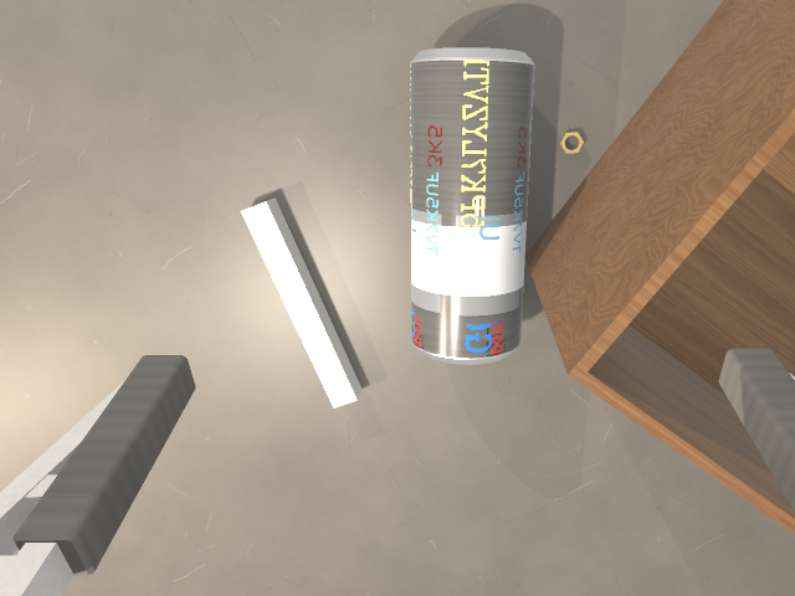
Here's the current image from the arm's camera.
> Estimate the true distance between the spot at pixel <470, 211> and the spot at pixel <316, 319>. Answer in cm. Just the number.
10.7
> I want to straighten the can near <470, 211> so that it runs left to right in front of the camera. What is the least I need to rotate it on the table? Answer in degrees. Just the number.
89
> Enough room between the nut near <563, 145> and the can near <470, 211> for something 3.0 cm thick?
No.
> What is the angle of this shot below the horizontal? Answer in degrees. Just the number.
72
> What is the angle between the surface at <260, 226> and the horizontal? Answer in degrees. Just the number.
0
